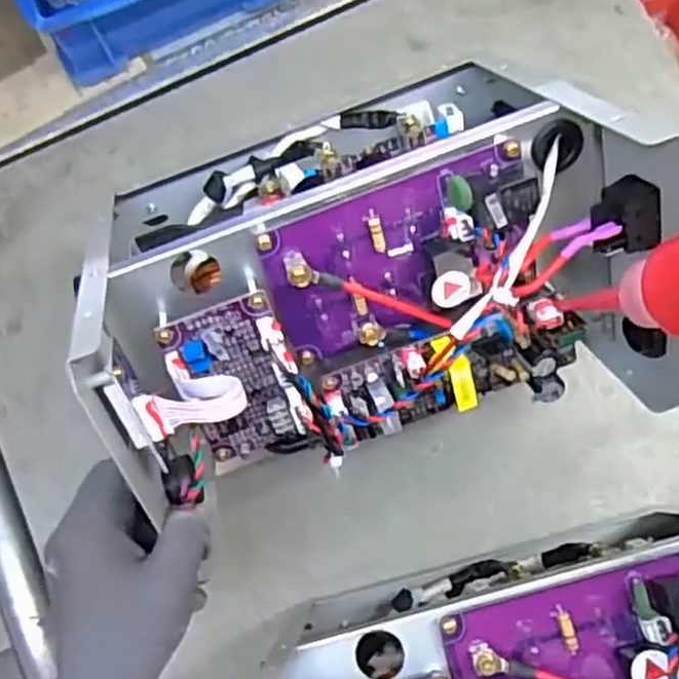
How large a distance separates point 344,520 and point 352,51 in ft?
1.208

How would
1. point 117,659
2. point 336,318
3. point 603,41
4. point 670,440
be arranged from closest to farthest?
point 117,659
point 336,318
point 670,440
point 603,41

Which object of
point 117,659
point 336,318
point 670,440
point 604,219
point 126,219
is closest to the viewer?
point 117,659

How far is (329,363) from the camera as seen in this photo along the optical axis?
412mm

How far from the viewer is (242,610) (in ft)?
1.717

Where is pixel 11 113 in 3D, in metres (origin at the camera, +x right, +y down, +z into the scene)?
(-0.271, -0.187, 0.591)

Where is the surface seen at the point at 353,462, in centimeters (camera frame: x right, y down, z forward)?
(1.0, 9.1, 53.3)

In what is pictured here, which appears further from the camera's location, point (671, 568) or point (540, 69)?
point (540, 69)

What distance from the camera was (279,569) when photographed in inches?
20.77

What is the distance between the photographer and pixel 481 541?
52.0 centimetres

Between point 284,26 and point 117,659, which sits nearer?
point 117,659

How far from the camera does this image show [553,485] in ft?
1.741

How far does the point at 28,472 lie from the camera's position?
533 mm

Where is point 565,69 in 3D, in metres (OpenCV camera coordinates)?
(0.177, -0.212, 0.590)

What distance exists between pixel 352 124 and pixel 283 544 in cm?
30.0

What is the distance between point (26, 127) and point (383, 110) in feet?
1.017

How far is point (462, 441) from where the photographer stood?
53.5 centimetres

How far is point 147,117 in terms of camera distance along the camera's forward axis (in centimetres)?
59.5

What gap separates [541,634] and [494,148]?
242 millimetres

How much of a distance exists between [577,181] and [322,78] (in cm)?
26.1

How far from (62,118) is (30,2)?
0.326 ft

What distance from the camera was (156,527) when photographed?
0.341 meters

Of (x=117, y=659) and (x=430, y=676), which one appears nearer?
(x=117, y=659)
